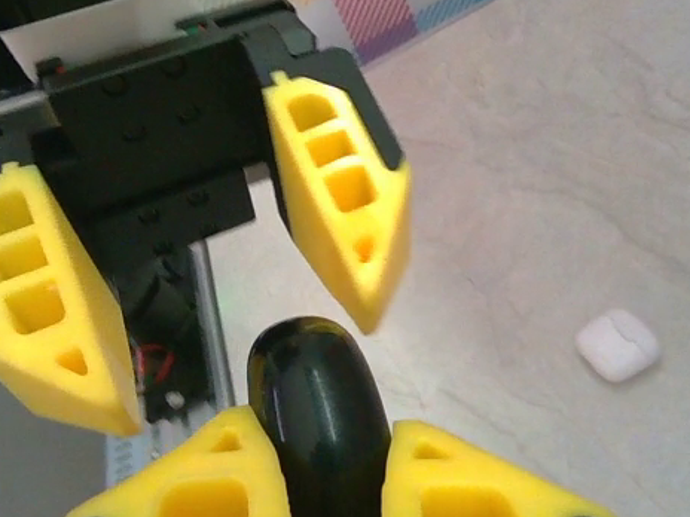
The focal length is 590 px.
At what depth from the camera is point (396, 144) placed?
14.0cm

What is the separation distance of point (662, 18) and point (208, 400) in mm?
572

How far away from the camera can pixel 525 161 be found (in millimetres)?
541

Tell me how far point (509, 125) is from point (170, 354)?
39.7cm

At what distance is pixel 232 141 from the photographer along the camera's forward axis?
0.548ft

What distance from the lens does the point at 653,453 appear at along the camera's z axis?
37.3cm

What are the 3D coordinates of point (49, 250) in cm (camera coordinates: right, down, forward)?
(-6.3, -0.2, 12.1)

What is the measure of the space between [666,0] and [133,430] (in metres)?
0.667

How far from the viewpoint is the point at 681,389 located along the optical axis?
38.7 cm

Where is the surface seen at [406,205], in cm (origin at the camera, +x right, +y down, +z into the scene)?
(1.4, -1.2, 13.7)

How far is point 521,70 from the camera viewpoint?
612 millimetres

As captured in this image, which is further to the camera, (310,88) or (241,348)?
(241,348)

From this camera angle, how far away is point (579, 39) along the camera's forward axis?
60.4cm

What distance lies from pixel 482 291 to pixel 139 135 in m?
0.376

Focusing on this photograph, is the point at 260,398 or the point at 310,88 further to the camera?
the point at 310,88

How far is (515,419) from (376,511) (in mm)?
364

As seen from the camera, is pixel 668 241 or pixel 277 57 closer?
pixel 277 57

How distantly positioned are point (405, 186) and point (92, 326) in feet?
0.244

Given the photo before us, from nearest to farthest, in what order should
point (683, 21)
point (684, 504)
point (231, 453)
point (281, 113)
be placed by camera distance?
point (231, 453) → point (281, 113) → point (684, 504) → point (683, 21)

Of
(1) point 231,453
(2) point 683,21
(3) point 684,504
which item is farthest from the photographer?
(2) point 683,21

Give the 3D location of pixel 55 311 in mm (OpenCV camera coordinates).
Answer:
(-62, 11, 123)

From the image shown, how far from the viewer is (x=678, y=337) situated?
1.330 feet

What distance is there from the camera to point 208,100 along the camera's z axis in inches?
6.25
